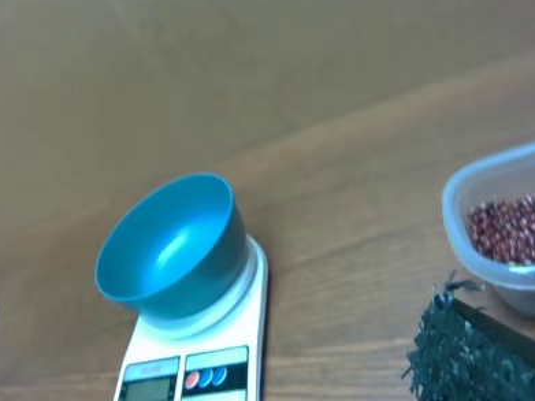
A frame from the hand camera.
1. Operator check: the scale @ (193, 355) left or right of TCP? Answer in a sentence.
With the gripper as reference, the scale @ (193, 355) sits to the left.
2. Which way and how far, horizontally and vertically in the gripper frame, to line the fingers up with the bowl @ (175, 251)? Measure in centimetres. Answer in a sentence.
It's 4.2 centimetres left and 25.0 centimetres down in the gripper's frame.
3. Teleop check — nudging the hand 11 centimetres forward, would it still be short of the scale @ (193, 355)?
yes
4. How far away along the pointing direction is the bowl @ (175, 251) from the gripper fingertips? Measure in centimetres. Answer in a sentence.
Along the tool axis, the bowl @ (175, 251) sits beyond the tool tip by 35.5 centimetres.
